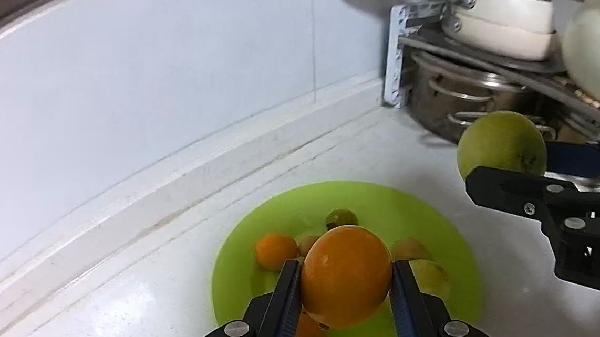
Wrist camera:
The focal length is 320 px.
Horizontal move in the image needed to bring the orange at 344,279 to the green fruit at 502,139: right.
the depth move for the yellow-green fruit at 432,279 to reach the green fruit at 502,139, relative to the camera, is closer
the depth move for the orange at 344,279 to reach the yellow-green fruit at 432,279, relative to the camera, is farther
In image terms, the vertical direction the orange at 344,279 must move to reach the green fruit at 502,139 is up.
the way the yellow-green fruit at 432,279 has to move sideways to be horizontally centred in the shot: left.
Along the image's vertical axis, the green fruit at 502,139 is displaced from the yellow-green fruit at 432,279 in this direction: up.
